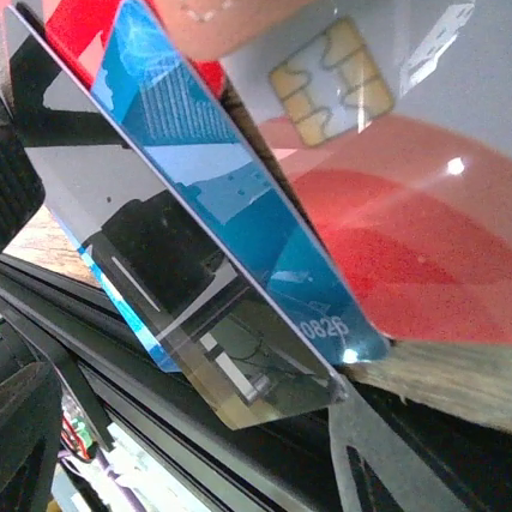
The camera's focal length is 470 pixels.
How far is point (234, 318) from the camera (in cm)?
7.9
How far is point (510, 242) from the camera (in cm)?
3.8
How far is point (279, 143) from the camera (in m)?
0.051
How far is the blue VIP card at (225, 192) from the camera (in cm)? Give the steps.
Real size ≈ 5.5 cm
Edges: (110, 37), (351, 362)
Apparent size = √((351 − 110)² + (362 − 37)²) = 405 px
Depth = focal length × real size ÷ apparent size = 470 × 5.5 ÷ 405 = 6.4 cm
